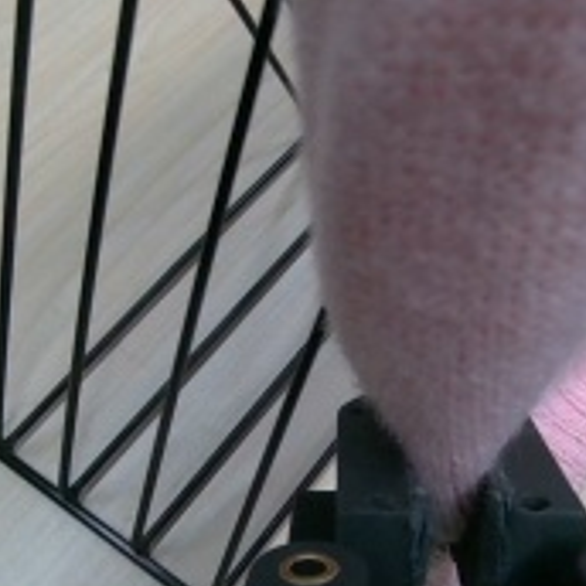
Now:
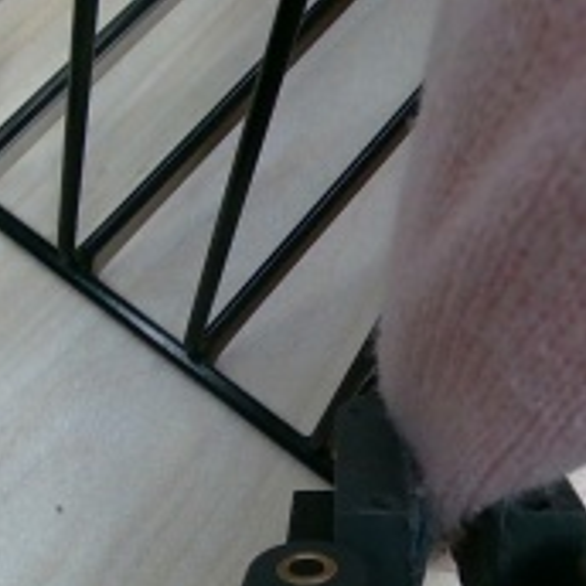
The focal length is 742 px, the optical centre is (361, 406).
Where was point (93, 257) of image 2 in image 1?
[150, 542]
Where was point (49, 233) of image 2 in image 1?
[123, 525]
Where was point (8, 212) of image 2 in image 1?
[95, 516]
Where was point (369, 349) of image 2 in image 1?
out of view
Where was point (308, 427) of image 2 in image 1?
out of view
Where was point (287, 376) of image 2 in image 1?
out of view
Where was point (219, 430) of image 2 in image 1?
out of view
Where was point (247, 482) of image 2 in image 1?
out of view
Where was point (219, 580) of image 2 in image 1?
out of view
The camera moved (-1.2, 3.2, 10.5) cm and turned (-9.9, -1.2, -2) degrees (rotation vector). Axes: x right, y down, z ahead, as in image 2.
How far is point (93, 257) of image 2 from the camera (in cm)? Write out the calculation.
In image 1: (150, 542)
Lens distortion: small
Without the rotation = (150, 542) rotated by (9.9, 1.2, 2) degrees = (168, 405)
Parallax in y = 405 - 257 = 148 px
Pixels from centre = 405 - 406 = -1 px
Depth = (focal length * move down - pixels from centre * move ahead) / parallax = (742 * 3.2 - (-1) * 10.5) / 148 = (2374.4 - (-10.5)) / 148 = 2384.9 / 148 = 16.1 cm
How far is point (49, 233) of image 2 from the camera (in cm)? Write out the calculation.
In image 1: (123, 525)
Lens distortion: small
Without the rotation = (123, 525) rotated by (9.9, 1.2, 2) degrees = (141, 388)
Parallax in y = 388 - 233 = 155 px
Pixels from centre = 388 - 406 = -18 px
Depth = (focal length * move down - pixels from centre * move ahead) / parallax = (742 * 3.2 - (-18) * 10.5) / 155 = (2374.4 - (-189)) / 155 = 2563.4 / 155 = 16.5 cm
